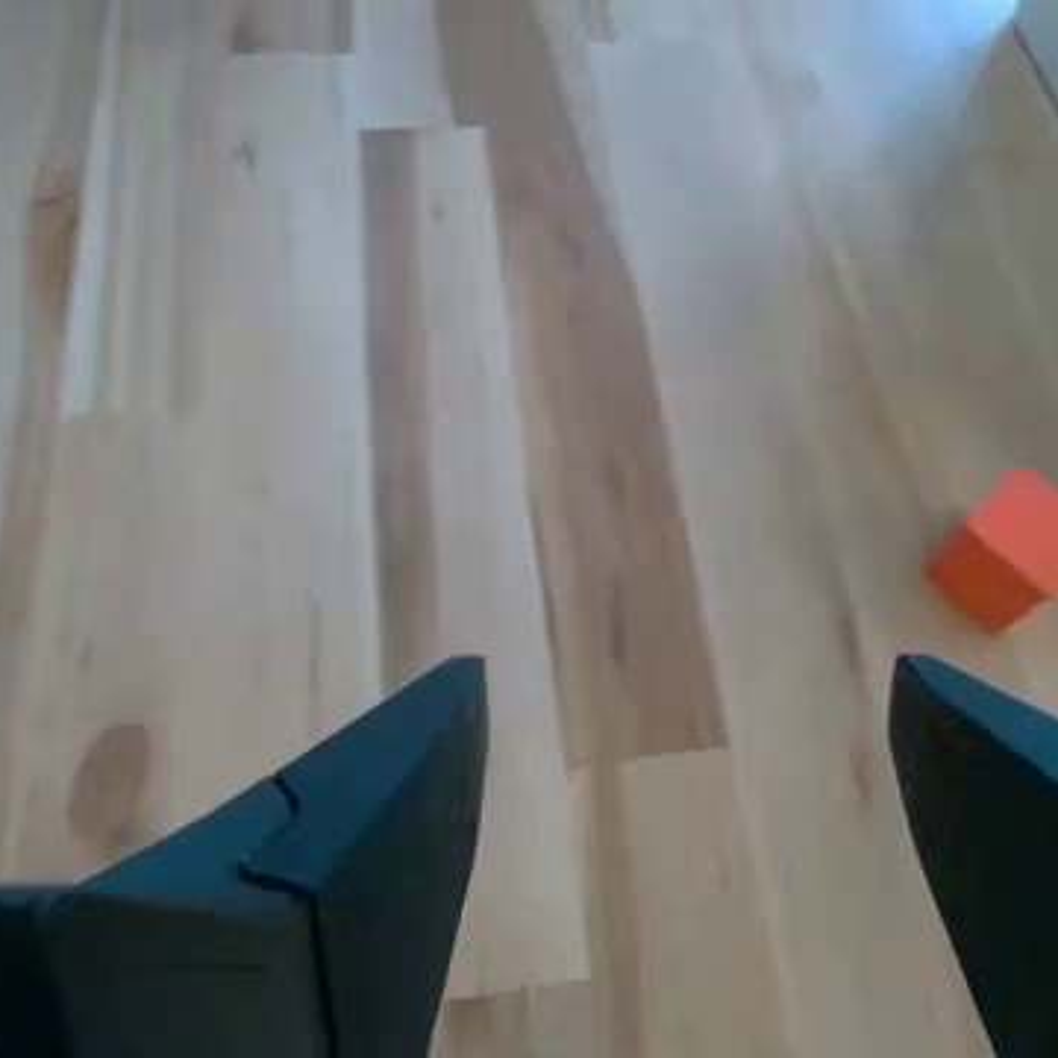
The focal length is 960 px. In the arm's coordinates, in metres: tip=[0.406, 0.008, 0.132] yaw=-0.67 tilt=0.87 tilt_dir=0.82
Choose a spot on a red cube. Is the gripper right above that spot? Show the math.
Red cube: at (1018, 551)
Where the gripper would land: (600, 886)
Error right in the image ≈ 0.109 m
Error up in the image ≈ 0.081 m
Image right, in the arm's axes = (cos(yaw), sin(yaw)) = (cos(-0.67), sin(-0.67)) = (0.784, -0.621)
Image up, in the arm's axes = (-sin(yaw), cos(yaw)) = (0.621, 0.784)
Move = error right × image right + error up × image up = 0.109 × (0.784, -0.621) + 0.081 × (0.621, 0.784) = (0.136, -0.004) m
Target = tip + move = (0.406, 0.008) + (0.136, -0.004) = (0.542, 0.004) m
Distance to move = √(0.136² + (-0.004)²) = 0.136 m
Lined up (within 0.02 m)? 0.136 ≥ 0.02, so no
